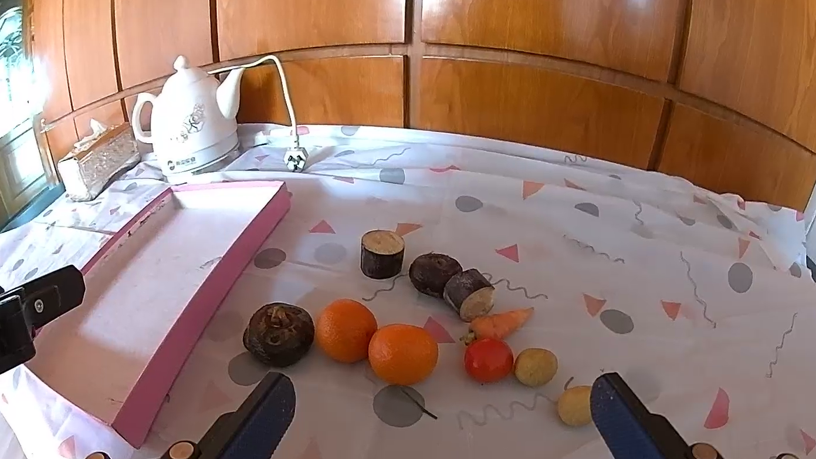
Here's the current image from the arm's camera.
- If the photo is flipped horizontally, on which side of the tomato seen at <490, 360> would the white floral kettle appear: right or left? Answer in JSON.
- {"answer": "right"}
- Would light from a torch held at the white floral kettle have to travel right or left across the picture to reach the tomato seen at <490, 360>? Answer in JSON.
- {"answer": "right"}
- If a lamp at the camera lit two equally pale objects, which would get more light, the white floral kettle or the tomato seen at <490, 360>? Answer in JSON.
- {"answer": "the tomato"}
- A robot must accept the correct claim about distance to the camera. Which does it accept: the tomato seen at <490, 360> is nearer or the white floral kettle is nearer? Answer in JSON.
- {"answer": "the tomato is nearer"}
